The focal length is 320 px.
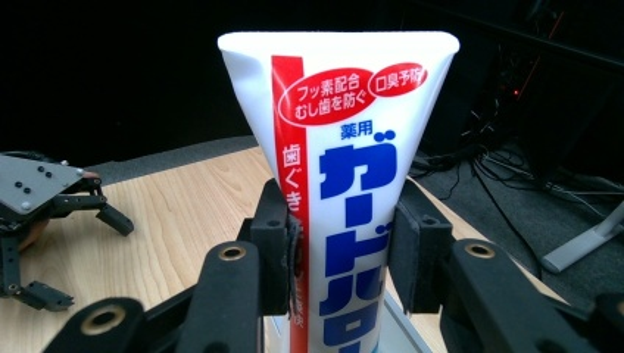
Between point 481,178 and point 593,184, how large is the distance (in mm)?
648

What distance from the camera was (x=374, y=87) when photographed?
0.07 m

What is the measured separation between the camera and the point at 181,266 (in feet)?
1.14

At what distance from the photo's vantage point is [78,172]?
291 millimetres

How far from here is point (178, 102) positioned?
1.08m

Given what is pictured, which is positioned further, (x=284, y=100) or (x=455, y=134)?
(x=455, y=134)

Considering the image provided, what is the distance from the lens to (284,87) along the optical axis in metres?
0.07

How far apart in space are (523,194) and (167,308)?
1.96 m

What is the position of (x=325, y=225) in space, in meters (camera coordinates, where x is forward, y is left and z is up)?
(0.083, -0.004, -0.013)

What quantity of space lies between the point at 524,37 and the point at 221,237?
1044 millimetres

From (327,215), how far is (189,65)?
1092mm

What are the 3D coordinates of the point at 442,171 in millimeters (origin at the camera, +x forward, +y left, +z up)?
(1725, -706, 27)

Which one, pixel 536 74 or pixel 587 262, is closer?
pixel 587 262

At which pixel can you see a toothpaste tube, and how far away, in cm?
[346,183], 7.9 cm

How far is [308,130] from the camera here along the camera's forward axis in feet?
0.24

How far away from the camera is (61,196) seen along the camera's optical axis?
0.32 metres

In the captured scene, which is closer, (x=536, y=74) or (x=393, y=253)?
(x=393, y=253)

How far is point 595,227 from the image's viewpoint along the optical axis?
4.720 ft
